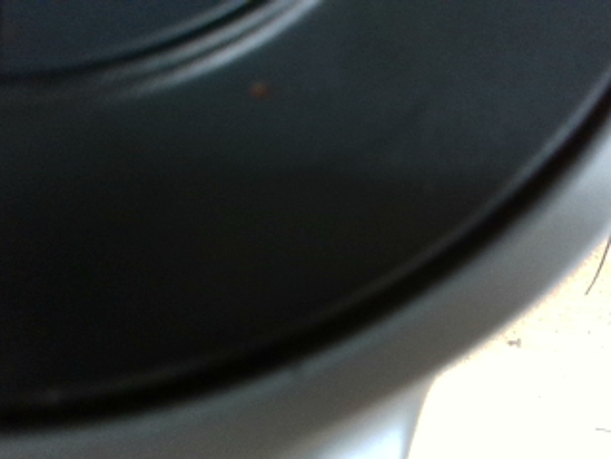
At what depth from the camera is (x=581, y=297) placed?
348 mm

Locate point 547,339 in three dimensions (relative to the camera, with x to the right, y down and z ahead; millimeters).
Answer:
(135, 64, 343)

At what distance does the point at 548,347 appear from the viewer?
34.2cm

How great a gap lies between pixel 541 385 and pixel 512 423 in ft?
0.090

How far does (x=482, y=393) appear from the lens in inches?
13.19

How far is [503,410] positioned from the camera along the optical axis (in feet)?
1.094

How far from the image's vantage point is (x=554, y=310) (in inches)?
13.64

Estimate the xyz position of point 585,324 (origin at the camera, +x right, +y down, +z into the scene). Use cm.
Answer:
(15.8, 5.6, 34.5)

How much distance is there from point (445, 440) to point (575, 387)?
81 millimetres

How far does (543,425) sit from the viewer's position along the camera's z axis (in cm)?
33.2

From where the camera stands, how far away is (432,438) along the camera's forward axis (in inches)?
12.94

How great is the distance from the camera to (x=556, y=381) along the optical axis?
0.338m

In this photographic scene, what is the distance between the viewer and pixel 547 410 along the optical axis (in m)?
0.334

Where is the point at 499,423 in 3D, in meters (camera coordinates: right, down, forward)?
(0.104, 0.109, 0.332)
